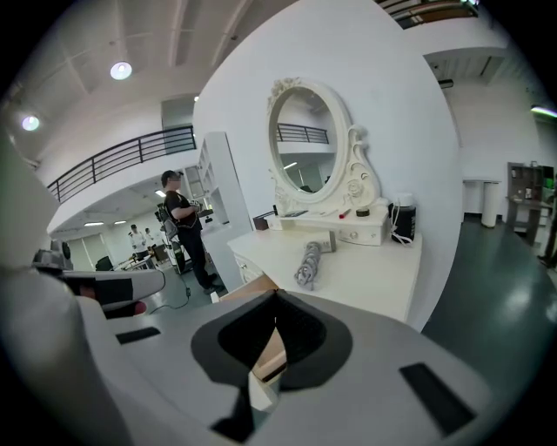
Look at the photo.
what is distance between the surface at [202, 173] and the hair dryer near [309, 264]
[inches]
About 91.0in, straight-line.

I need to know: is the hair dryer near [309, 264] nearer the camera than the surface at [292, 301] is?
No.

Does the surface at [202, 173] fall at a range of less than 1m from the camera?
No.

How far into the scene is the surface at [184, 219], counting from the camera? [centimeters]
I'd say 133.1cm.

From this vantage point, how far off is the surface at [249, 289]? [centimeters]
Close to 48.1cm.

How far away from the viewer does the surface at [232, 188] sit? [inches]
Close to 56.7in.

